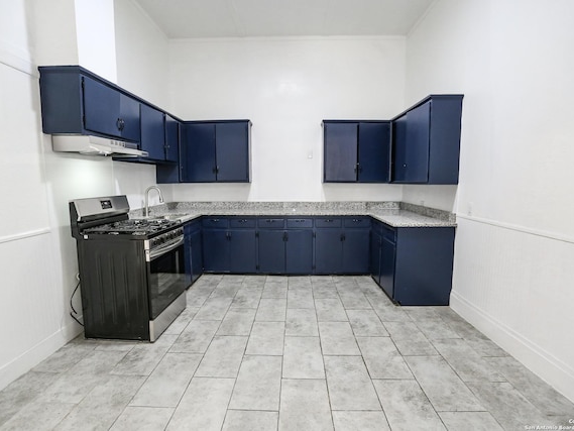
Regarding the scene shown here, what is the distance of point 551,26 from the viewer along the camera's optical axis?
2.12 m

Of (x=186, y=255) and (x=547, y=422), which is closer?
(x=547, y=422)

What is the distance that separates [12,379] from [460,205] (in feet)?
13.8

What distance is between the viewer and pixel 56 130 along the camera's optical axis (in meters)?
2.40

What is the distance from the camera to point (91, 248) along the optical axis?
264 cm

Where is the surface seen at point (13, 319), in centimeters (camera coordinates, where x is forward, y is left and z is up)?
(219, 198, -75)

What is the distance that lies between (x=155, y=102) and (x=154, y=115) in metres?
0.86

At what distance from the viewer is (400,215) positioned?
4.20 meters

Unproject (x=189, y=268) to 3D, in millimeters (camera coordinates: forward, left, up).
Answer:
(4022, 1305, -714)

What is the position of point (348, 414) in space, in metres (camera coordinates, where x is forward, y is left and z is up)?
(1.85, -0.38, -1.22)

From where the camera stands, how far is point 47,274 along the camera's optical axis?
2492 millimetres

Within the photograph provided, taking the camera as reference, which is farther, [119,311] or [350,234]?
[350,234]

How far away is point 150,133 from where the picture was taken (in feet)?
11.8

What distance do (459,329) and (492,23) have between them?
9.36 ft

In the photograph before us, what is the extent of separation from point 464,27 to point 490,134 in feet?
4.28

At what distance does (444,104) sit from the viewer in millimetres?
3183

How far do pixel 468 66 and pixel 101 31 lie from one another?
3.54 meters

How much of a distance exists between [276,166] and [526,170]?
3.30m

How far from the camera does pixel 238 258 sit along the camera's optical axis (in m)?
4.49

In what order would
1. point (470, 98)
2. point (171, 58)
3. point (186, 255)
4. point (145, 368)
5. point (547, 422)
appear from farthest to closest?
point (171, 58)
point (186, 255)
point (470, 98)
point (145, 368)
point (547, 422)

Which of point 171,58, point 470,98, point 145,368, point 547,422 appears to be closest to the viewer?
point 547,422

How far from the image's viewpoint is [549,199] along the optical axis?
2.13m

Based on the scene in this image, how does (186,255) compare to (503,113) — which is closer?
(503,113)
